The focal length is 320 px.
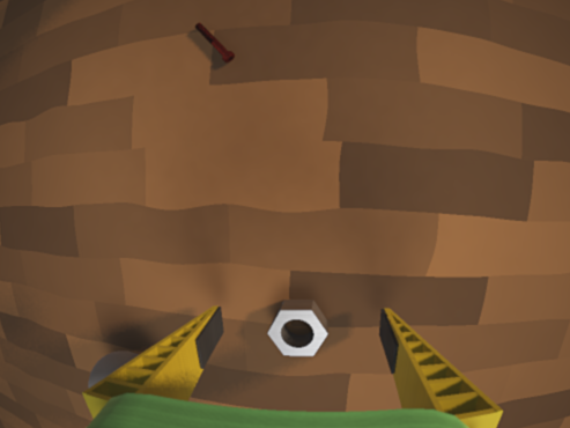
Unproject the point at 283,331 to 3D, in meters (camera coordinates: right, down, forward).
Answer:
(-0.001, 0.060, 0.157)

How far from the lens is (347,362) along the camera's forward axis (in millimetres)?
162

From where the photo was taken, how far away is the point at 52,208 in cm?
17.7

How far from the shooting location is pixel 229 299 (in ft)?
0.544

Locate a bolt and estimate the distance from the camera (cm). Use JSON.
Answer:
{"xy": [215, 43], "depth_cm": 14.3}

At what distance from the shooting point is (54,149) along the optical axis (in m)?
0.171

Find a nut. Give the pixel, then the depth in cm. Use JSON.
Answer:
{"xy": [296, 340], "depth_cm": 15.7}

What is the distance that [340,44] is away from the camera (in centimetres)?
14.0

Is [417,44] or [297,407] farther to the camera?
[297,407]

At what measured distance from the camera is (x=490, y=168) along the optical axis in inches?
5.39

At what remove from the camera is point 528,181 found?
134mm

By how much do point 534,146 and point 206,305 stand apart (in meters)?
0.199

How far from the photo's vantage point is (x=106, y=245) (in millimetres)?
173

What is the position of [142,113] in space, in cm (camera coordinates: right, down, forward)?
(-7.8, -5.5, 15.9)

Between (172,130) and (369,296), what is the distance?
0.133m

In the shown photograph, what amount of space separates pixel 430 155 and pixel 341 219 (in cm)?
5.3

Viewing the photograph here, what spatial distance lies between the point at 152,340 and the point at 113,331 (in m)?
0.031
